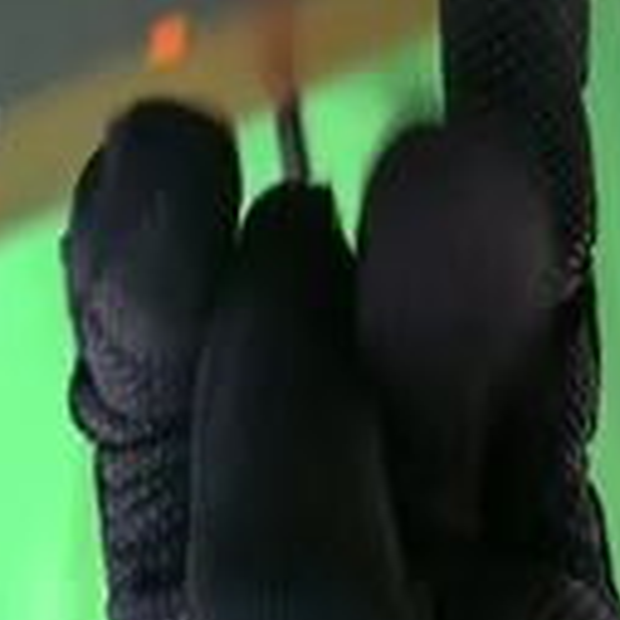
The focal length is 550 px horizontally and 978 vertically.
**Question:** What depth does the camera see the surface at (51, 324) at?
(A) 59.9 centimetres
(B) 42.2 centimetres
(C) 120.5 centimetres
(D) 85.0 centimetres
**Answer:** (C)

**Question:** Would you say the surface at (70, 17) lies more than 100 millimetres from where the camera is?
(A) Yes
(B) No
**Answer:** (A)

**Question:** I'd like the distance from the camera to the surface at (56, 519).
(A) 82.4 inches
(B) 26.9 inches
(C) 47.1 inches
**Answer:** (C)

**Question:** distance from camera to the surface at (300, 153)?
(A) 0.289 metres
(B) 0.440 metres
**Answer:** (B)

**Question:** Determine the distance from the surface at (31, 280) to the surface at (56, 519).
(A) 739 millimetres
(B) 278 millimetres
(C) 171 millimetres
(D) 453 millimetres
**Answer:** (B)

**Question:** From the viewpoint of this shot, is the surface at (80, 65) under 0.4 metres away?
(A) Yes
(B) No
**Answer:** (A)

